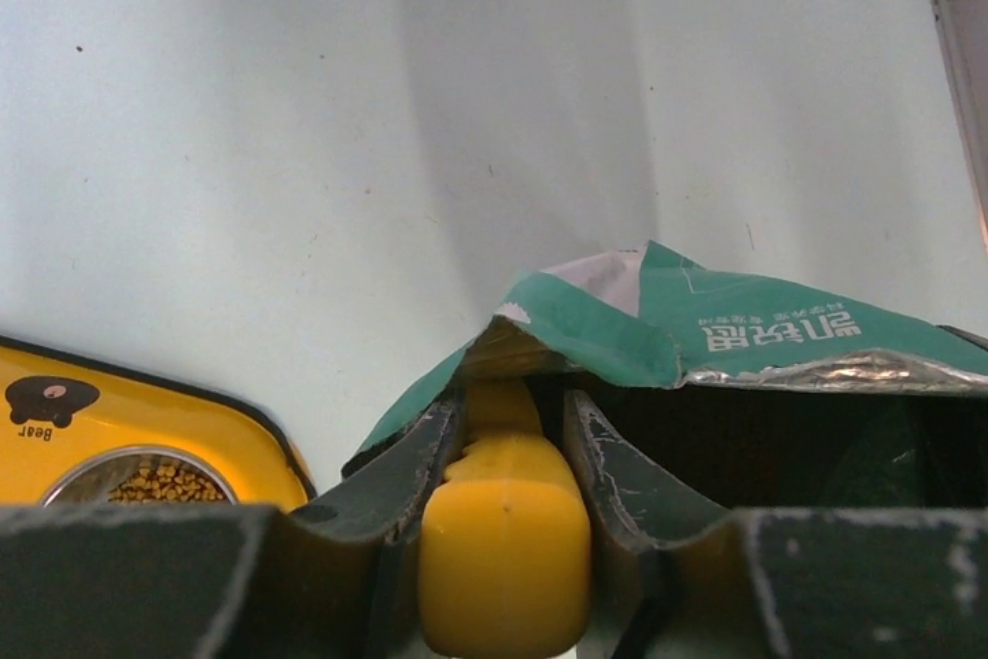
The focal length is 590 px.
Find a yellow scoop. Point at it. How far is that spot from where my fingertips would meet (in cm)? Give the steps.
Where the fingertips would meet: pixel (519, 406), depth ~ 14.9 cm
Yellow scoop: pixel (504, 548), depth ~ 7.7 cm
Forward = object depth - fingertip depth = 7.7 - 14.9 = -7.2 cm
Right of the fingertips ~ -0.1 cm
Down from the fingertips ~ 1.0 cm
Total distance = sqrt(forward**2 + right**2 + down**2) = sqrt((-7.2)**2 + (-0.1)**2 + 1.0**2) = 7.3 cm
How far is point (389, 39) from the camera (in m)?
0.51
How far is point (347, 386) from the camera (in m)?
0.47
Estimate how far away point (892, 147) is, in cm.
57.1
